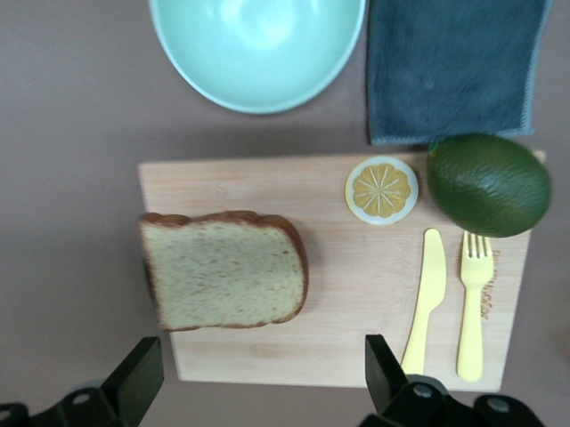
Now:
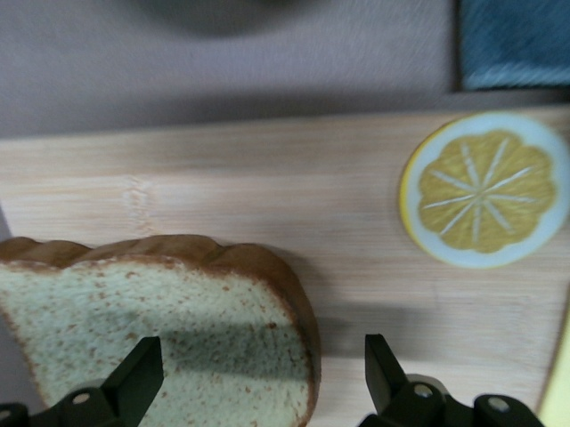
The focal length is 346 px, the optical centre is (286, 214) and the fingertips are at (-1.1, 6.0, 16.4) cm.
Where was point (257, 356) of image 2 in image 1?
[278, 269]
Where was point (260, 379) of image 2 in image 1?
[279, 282]
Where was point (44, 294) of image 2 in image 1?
[171, 239]
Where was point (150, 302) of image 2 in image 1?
[226, 242]
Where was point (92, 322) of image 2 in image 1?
[194, 254]
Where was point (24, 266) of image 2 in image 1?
[163, 225]
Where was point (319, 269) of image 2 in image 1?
[308, 227]
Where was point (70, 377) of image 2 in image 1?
[177, 287]
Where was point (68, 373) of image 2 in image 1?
[176, 284]
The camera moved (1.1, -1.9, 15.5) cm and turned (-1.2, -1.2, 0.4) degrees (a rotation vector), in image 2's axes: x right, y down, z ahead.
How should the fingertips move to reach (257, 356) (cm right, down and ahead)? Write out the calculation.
In image 1: (278, 269)
Lens distortion: small
Corrected for the turn = (278, 269) rotated by (1.2, 1.2, -0.4) degrees = (286, 262)
Disparity in y = 262 - 356 = -94 px
Pixels from centre = 262 - 214 = 48 px
Depth = (focal length * move down - pixels from centre * move ahead) / disparity = (346 * (-1.9) - 48 * 15.5) / (-94) = (-657.4 - 744) / (-94) = -1401.4 / (-94) = 14.9 cm
Right of the camera = (x - centre x) * depth / focal length = (257 - 286) * 14.9 / 346 = -1.2 cm
Down from the camera = (y - centre y) * depth / focal length = (356 - 214) * 14.9 / 346 = 6.1 cm
Offset = (right, down, depth) - fingertips = (-1.2, 6.1, 14.9) - (-1.1, 6.0, 16.4) = (-0.1, 0.1, -1.5) cm
If I closed now, would that point be between the fingertips? yes
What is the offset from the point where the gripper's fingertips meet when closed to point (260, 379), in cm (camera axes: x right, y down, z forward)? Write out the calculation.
In image 1: (279, 282)
Lens distortion: small
Corrected for the turn = (279, 282) rotated by (1.2, 1.2, -0.4) degrees = (287, 275)
Disparity in y = 275 - 379 = -104 px
Pixels from centre = 275 - 214 = 61 px
Depth = (focal length * move down - pixels from centre * move ahead) / disparity = (346 * (-1.9) - 61 * 15.5) / (-104) = (-657.4 - 945.5) / (-104) = -1602.9 / (-104) = 15.4 cm
Right of the camera = (x - centre x) * depth / focal length = (260 - 286) * 15.4 / 346 = -1.2 cm
Down from the camera = (y - centre y) * depth / focal length = (379 - 214) * 15.4 / 346 = 7.3 cm
Offset = (right, down, depth) - fingertips = (-1.2, 7.3, 15.4) - (-1.1, 6.0, 16.4) = (-0.1, 1.3, -1.0) cm
If I closed now, would that point be between the fingertips? maybe
